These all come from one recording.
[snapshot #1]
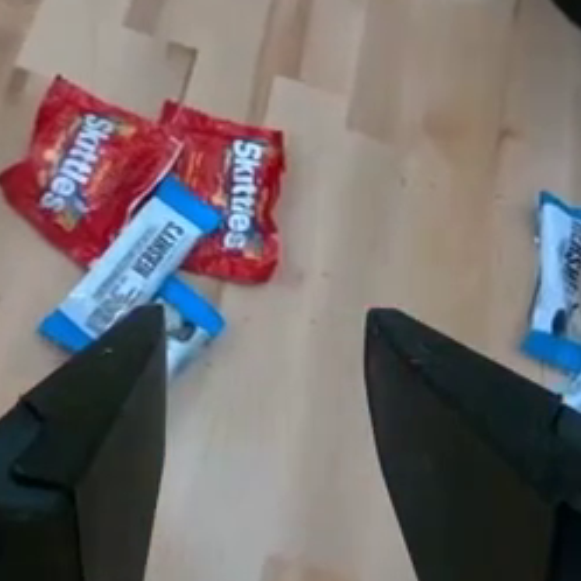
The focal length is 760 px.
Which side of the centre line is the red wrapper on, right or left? left
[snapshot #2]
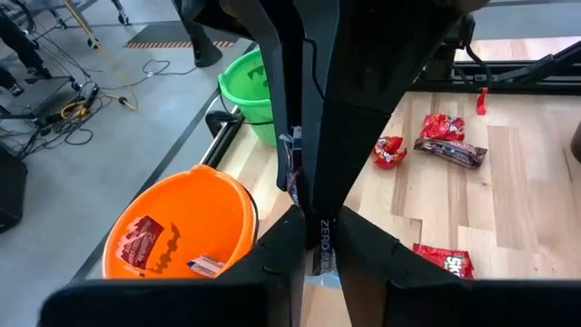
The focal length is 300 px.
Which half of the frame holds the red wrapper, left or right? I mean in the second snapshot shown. right
